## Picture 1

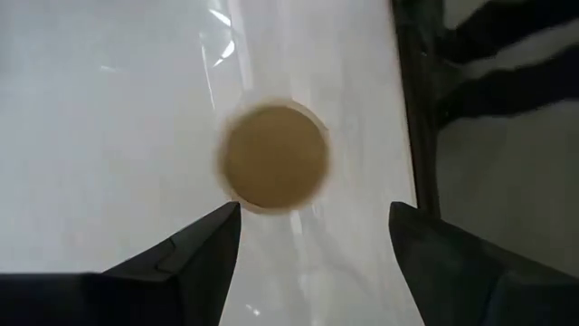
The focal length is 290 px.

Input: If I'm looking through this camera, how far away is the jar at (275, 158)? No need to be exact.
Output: 147 millimeters.
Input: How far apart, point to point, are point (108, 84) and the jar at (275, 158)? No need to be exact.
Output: 181 millimeters.
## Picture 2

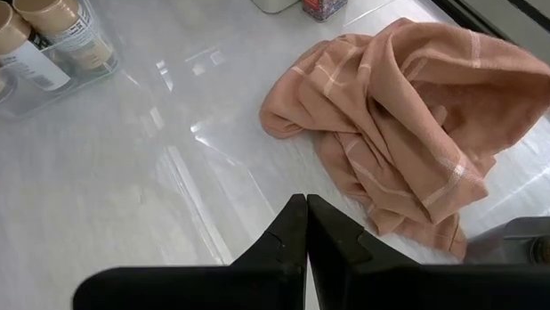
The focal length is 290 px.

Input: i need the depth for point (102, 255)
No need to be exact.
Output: 337 millimeters.
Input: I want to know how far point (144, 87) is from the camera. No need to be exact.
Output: 423 millimeters.
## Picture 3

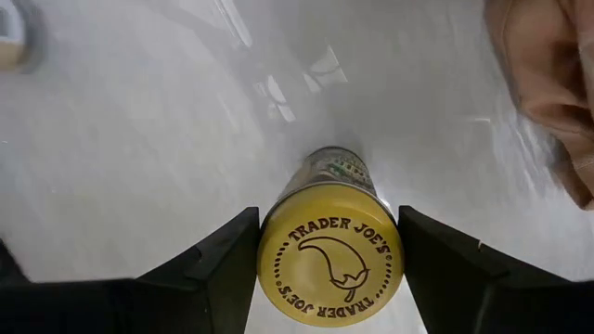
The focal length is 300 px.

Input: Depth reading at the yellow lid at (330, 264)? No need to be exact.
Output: 95 millimeters.
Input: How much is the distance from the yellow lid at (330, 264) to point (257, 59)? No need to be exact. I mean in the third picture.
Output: 160 millimeters.
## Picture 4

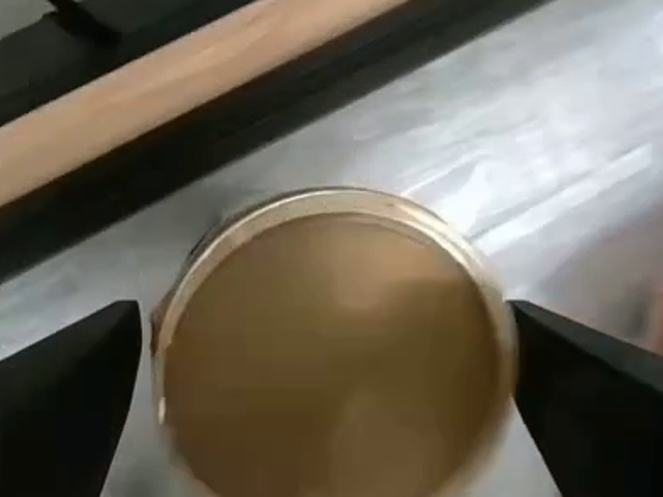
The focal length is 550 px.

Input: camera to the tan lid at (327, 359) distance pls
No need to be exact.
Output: 96 millimeters.
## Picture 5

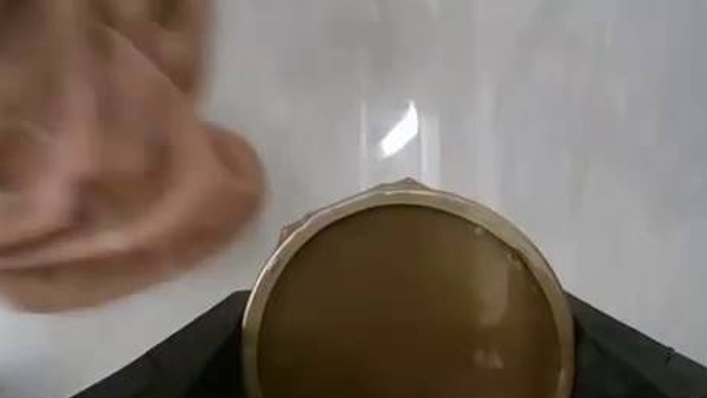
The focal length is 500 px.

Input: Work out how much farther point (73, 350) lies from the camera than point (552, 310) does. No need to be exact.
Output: 195 millimeters.
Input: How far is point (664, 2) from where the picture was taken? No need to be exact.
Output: 293 millimeters.
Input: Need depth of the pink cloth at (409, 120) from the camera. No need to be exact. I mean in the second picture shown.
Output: 253 millimeters.
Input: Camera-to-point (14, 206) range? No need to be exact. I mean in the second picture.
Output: 368 millimeters.
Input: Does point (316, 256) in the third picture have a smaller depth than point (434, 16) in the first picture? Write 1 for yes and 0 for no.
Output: 1
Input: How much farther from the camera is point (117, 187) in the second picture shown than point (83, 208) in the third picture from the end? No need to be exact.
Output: 114 millimeters.
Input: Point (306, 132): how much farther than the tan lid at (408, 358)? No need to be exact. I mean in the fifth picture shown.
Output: 203 millimeters.
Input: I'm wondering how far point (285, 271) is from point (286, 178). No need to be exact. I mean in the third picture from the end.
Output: 130 millimeters.
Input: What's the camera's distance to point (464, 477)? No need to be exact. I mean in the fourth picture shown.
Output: 101 millimeters.
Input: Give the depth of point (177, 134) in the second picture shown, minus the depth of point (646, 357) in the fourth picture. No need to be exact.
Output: 304 millimeters.
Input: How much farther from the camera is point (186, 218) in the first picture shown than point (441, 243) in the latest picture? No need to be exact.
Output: 165 millimeters.
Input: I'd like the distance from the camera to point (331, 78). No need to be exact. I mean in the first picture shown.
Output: 260 millimeters.
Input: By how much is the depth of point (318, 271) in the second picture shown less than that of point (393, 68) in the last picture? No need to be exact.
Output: 211 millimeters.
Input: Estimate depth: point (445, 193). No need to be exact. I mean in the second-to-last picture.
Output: 203 millimeters.
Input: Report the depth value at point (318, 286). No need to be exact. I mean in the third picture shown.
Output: 97 millimeters.
